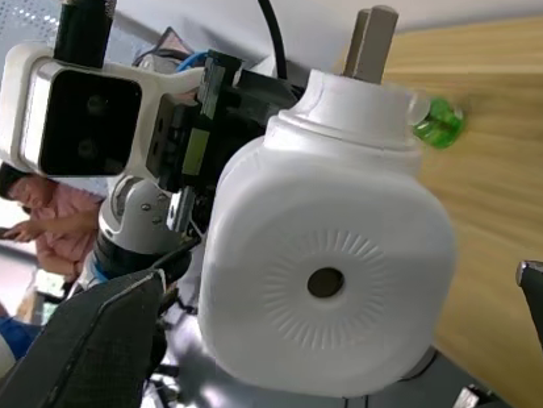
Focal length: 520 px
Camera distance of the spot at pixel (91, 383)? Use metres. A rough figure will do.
0.07m

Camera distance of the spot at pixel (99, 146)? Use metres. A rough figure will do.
0.20m

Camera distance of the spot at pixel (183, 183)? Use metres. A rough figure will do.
0.22m

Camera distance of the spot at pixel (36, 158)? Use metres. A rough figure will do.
0.19m

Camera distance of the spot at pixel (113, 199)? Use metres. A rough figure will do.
0.33m

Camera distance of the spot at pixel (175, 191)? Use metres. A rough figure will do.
0.22m

